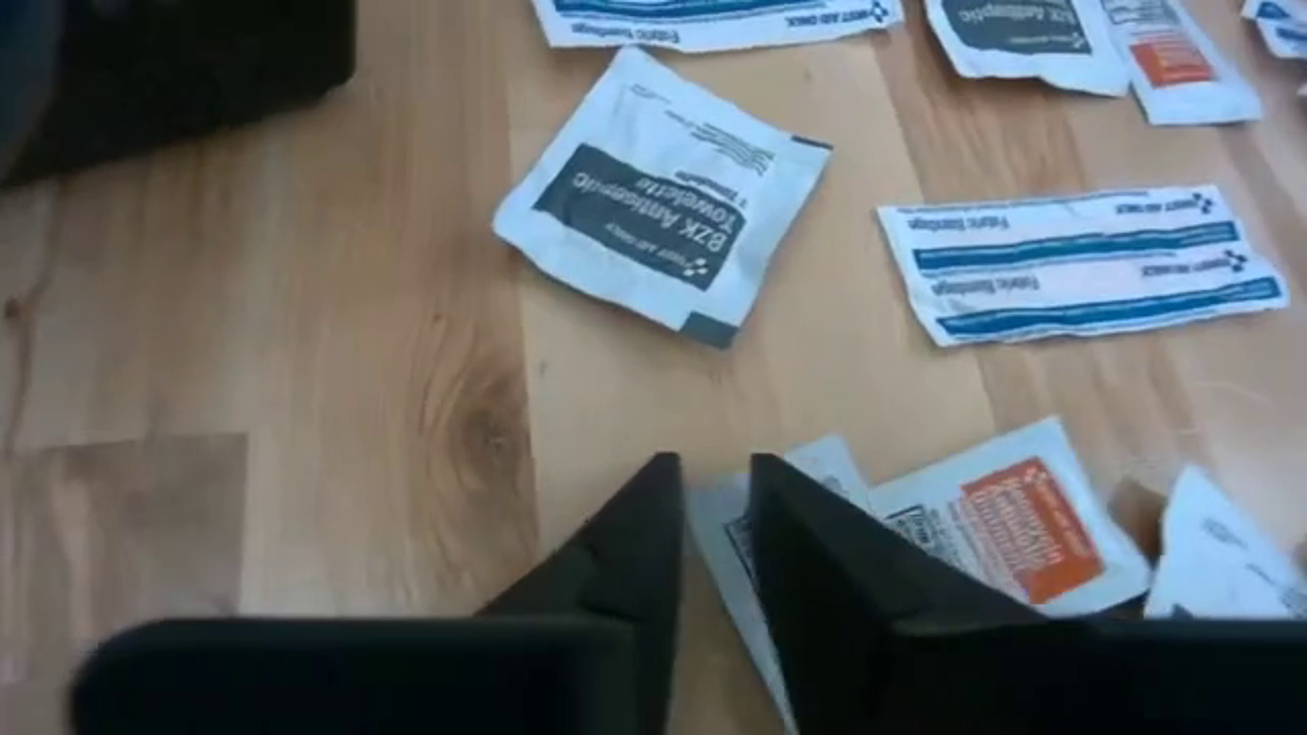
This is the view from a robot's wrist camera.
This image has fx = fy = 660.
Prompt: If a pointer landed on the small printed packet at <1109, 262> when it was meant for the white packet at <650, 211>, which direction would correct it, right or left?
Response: left

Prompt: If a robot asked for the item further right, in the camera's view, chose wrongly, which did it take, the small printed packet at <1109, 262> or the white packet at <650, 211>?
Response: the white packet

